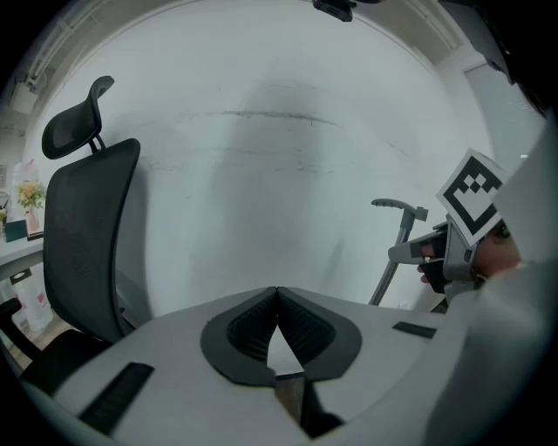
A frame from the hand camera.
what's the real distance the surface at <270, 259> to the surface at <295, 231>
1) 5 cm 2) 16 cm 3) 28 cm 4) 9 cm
4

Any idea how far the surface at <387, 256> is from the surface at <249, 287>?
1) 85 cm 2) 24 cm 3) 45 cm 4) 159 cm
3

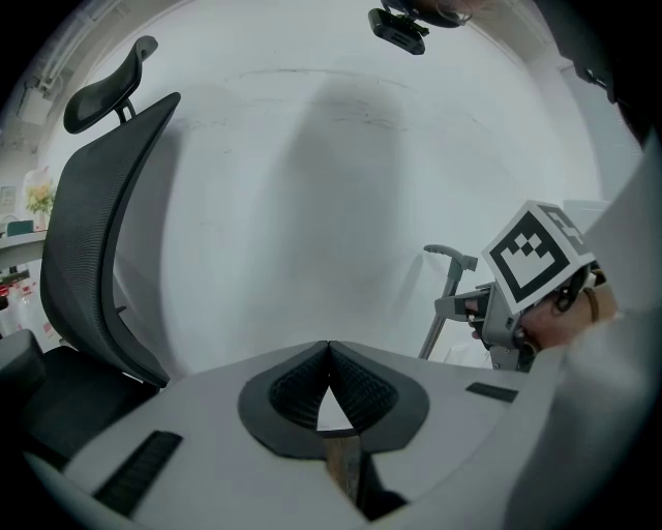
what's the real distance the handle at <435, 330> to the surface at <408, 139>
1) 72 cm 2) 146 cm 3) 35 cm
3

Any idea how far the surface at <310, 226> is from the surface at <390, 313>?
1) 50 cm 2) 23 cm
2

